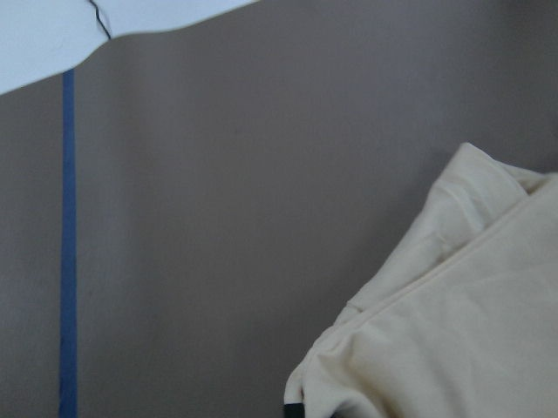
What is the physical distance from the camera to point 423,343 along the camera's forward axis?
18.5cm

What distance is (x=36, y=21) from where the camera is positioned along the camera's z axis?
1.847 feet

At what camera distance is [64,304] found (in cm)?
23.8

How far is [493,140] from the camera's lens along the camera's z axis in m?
0.235

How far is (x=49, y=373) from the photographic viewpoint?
22.2 cm

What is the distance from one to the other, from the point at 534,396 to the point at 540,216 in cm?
8.6

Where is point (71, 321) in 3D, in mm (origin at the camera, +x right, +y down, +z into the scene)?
(-120, 64, 233)

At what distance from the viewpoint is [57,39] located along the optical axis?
0.535 meters

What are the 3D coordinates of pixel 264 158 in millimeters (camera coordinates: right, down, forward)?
(-9, -34, 259)

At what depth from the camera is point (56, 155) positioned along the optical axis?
29.3cm

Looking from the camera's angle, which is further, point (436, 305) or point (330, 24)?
point (330, 24)

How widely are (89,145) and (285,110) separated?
143mm

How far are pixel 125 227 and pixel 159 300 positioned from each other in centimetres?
5.6

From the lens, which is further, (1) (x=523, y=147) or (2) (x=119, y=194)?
(2) (x=119, y=194)

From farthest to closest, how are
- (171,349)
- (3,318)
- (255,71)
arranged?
1. (255,71)
2. (3,318)
3. (171,349)

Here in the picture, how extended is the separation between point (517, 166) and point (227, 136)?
0.175 m

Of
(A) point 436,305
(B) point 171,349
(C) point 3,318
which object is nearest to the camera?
(A) point 436,305

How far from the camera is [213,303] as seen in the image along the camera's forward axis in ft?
0.731

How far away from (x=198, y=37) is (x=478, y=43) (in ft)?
0.670

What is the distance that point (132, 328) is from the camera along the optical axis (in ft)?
0.738

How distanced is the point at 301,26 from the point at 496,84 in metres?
0.143

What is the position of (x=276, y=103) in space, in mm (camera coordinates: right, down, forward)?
(-2, -74, 277)

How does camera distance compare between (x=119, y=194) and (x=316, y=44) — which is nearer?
(x=119, y=194)
